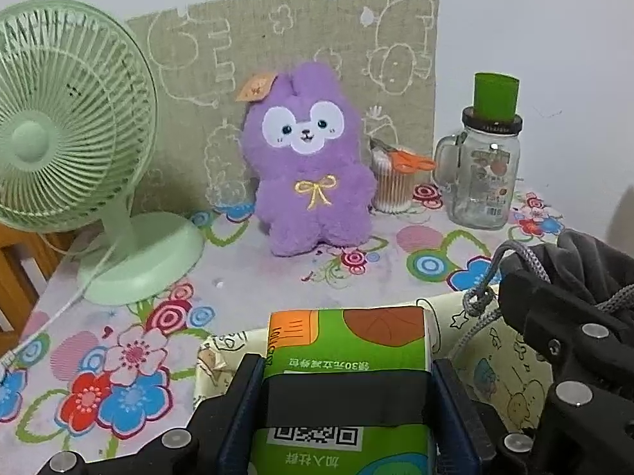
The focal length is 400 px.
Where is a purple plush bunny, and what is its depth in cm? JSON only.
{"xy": [311, 164], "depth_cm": 40.8}
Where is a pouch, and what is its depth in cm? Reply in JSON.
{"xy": [597, 283], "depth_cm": 11.8}
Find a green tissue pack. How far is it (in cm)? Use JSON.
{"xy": [340, 463], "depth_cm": 8.4}
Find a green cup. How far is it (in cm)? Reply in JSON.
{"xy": [496, 97], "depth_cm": 38.3}
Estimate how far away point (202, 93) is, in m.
0.447
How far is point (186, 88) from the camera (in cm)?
43.9
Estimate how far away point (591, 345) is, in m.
0.071
